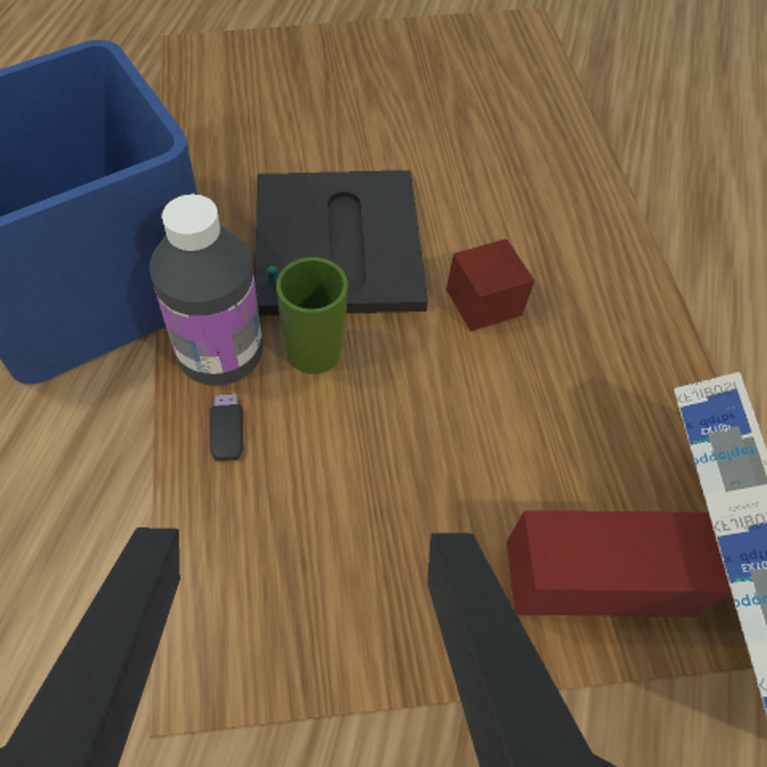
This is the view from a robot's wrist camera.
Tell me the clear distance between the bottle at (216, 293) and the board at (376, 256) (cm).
0.7
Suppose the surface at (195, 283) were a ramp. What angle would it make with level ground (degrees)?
56
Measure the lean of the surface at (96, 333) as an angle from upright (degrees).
0
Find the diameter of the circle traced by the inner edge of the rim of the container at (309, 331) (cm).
3.8
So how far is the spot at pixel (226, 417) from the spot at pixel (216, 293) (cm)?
9.1
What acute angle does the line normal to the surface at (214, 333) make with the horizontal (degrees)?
0
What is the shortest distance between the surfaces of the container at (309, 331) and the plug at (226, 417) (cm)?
4.4
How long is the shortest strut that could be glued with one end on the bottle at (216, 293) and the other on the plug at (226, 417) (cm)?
1.1
